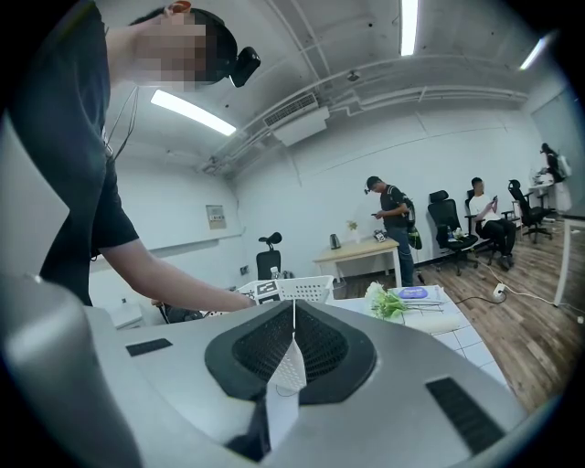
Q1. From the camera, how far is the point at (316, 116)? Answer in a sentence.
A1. It's roughly 1.79 meters from the lens.

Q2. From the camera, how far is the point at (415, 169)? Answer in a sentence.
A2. It's roughly 1.73 meters from the lens.

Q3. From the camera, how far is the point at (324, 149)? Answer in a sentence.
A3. It's roughly 2.36 meters from the lens.

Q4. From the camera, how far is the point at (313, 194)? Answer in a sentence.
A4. It's roughly 2.54 meters from the lens.

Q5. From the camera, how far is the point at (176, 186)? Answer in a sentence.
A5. It's roughly 2.12 meters from the lens.

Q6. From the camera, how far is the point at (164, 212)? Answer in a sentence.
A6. It's roughly 1.89 meters from the lens.

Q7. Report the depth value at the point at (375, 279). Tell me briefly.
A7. Roughly 2.09 meters from the viewpoint.

